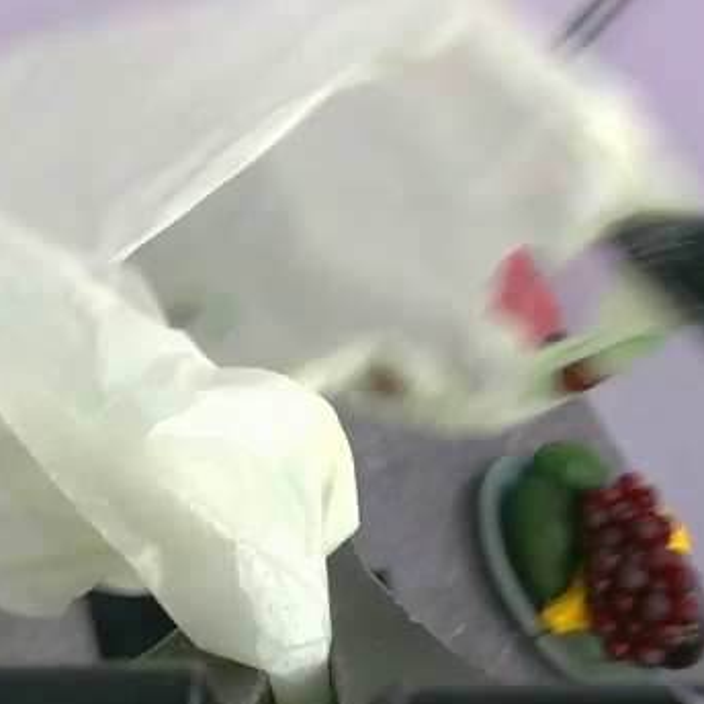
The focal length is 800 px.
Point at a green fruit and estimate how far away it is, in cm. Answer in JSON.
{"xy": [539, 510], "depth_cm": 62.3}
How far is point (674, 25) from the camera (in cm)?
81.6
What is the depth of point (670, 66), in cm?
82.4
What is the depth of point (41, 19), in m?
0.60
